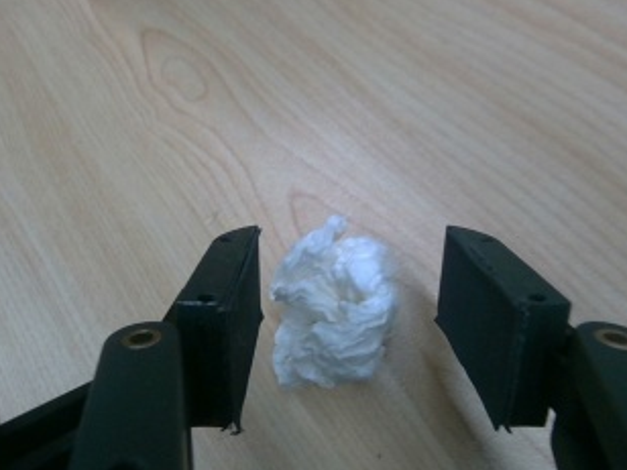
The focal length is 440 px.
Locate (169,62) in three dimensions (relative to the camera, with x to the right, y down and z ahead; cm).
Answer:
(-5.5, -6.7, 17.0)

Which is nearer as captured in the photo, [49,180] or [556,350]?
[556,350]

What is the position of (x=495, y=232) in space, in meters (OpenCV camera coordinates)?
(0.055, -0.001, 0.132)

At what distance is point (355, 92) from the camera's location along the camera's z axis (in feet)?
0.51

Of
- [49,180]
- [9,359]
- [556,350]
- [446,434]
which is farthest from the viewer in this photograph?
[49,180]

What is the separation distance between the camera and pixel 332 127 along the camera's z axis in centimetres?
15.1

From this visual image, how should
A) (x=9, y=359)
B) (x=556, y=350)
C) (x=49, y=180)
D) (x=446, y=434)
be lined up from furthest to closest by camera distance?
1. (x=49, y=180)
2. (x=9, y=359)
3. (x=446, y=434)
4. (x=556, y=350)

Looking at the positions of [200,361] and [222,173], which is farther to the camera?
[222,173]

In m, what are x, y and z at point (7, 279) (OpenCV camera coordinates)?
(-0.102, 0.015, 0.146)

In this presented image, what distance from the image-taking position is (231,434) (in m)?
0.12

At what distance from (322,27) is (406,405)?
0.444 ft

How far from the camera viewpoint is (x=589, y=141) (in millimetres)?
138

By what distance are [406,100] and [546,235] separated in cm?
6.3

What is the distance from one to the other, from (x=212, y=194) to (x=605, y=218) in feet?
0.40

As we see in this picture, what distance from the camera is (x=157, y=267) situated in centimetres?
14.1

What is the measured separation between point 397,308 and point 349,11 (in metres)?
0.12

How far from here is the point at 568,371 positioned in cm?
6.7

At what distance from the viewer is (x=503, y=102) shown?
0.15 meters

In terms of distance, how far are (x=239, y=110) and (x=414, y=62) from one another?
0.213 ft

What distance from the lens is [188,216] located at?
0.480 ft

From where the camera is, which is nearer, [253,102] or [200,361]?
[200,361]

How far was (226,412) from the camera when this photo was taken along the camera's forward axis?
0.07m

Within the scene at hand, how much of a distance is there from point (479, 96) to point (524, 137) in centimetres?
2.1
